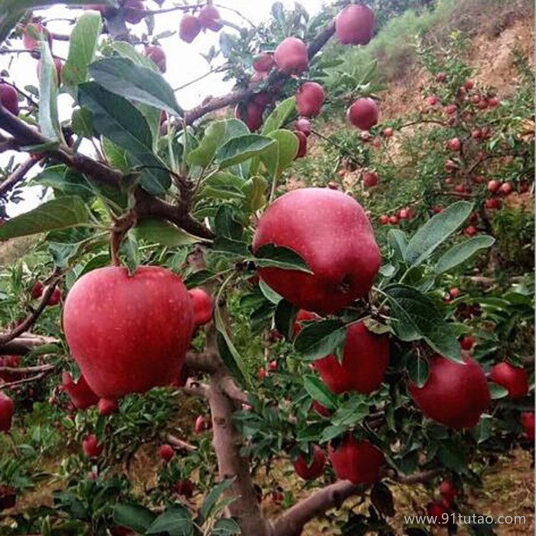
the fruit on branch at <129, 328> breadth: 8 centimeters
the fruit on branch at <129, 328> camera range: 48 centimeters
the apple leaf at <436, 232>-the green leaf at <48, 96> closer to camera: the green leaf
